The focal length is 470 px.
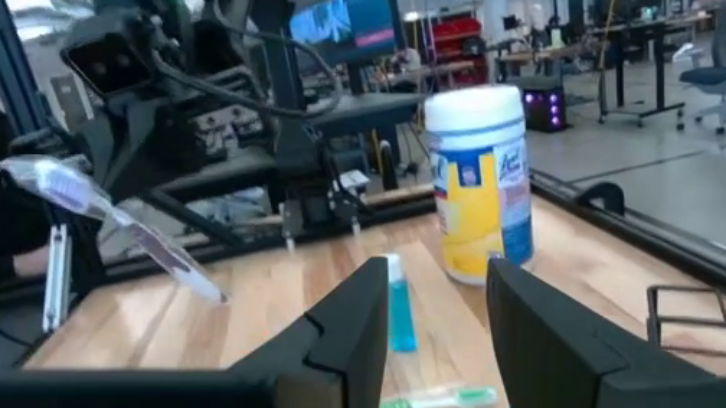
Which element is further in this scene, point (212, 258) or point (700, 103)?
point (700, 103)

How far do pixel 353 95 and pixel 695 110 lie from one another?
13.969 feet

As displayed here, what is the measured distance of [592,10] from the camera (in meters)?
4.816

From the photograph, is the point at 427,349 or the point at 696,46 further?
the point at 696,46

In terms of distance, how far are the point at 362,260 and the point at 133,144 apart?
0.396m

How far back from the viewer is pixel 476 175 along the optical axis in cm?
48.6

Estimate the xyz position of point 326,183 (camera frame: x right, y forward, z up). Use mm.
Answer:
(-59, 777, 33)

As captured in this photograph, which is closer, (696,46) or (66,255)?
(66,255)

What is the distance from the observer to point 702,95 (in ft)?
14.956

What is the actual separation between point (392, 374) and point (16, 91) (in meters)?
0.631

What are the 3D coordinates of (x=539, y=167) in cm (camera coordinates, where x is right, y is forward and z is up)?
(147.6, 381.9, 30.1)

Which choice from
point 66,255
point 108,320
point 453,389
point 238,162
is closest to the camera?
point 453,389

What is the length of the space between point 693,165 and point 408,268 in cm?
347.5

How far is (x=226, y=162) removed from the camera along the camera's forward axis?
1.245 m

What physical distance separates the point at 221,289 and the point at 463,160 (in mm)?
383

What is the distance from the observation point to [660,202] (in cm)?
272.6

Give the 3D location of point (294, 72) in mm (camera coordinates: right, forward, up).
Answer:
(-100, 696, 194)

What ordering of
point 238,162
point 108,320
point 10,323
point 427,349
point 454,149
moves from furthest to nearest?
point 238,162, point 10,323, point 108,320, point 454,149, point 427,349

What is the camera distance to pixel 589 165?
3634mm

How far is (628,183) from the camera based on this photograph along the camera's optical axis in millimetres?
3105

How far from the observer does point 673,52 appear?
4711 millimetres

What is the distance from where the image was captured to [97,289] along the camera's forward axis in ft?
2.432

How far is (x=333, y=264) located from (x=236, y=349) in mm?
201
